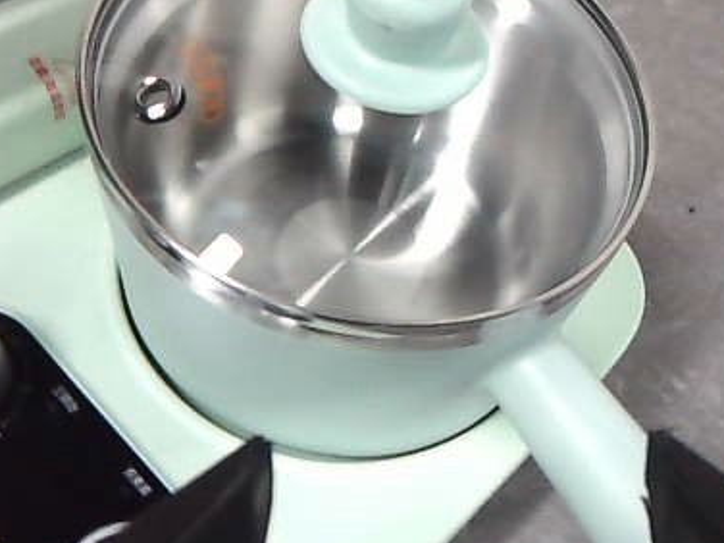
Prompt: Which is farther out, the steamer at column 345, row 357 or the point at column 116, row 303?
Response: point at column 116, row 303

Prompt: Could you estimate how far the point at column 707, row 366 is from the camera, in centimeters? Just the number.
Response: 37.5

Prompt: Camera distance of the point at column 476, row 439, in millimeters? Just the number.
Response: 285

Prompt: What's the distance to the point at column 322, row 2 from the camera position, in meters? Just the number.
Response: 0.224

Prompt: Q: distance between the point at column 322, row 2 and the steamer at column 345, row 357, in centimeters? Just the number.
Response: 9.1

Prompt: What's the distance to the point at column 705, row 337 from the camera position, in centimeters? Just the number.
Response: 38.3

